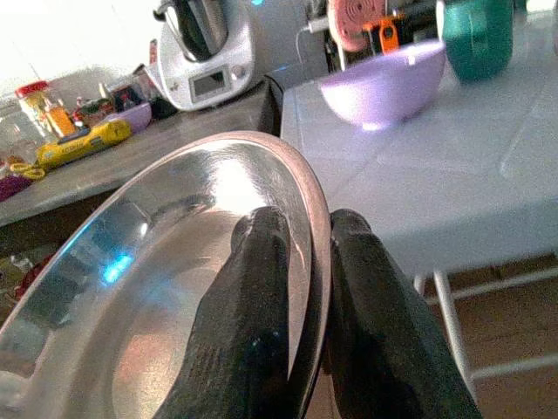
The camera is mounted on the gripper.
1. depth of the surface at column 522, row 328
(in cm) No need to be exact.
88
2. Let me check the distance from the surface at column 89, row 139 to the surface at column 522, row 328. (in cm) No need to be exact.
122
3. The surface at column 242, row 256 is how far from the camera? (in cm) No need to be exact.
7
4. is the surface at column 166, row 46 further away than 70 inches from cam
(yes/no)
No.
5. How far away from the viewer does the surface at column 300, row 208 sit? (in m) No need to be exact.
0.11
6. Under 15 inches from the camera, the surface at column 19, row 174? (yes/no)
No.
